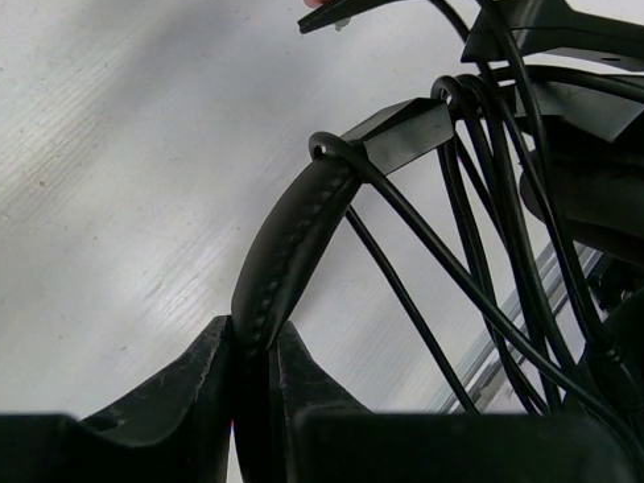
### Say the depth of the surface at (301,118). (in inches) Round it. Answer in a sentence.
The distance from the camera to the surface at (301,118) is 13 inches.

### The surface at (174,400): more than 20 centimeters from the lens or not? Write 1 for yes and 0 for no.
0

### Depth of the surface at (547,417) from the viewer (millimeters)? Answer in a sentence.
The surface at (547,417) appears at a camera distance of 37 millimeters.

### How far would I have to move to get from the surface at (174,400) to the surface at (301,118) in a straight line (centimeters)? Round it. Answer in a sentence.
distance from the surface at (174,400) to the surface at (301,118) is roughly 26 centimeters

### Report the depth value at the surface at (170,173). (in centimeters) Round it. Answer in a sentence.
The distance from the camera to the surface at (170,173) is 29 centimeters.

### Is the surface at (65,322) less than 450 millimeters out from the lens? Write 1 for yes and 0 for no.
1

